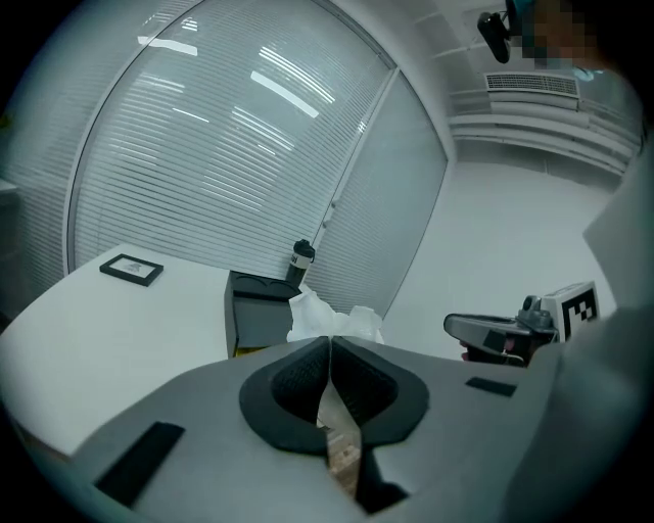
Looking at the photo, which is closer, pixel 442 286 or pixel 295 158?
pixel 295 158

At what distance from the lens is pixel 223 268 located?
1.734 feet

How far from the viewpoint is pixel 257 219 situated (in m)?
0.545

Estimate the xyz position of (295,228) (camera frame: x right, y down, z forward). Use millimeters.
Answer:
(-140, -141, 647)

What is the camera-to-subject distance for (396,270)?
1.225m

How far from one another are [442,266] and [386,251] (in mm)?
589

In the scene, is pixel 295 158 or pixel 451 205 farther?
pixel 451 205

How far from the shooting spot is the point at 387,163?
2.644 ft

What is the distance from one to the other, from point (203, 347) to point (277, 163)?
60.4 centimetres

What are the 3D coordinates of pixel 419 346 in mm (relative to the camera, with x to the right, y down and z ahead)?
(775, 734, 1104)

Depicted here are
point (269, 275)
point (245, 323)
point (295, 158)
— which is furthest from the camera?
point (269, 275)

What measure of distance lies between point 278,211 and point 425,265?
1.291m

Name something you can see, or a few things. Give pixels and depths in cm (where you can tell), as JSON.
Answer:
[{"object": "table", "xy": [93, 326]}, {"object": "box", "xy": [262, 304], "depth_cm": 31.7}]

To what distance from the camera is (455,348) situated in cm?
91.5

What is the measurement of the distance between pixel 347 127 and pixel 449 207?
126.1 cm

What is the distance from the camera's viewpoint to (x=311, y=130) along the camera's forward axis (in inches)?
20.49

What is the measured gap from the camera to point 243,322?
0.240 m

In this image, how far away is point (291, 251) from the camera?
26.50 inches
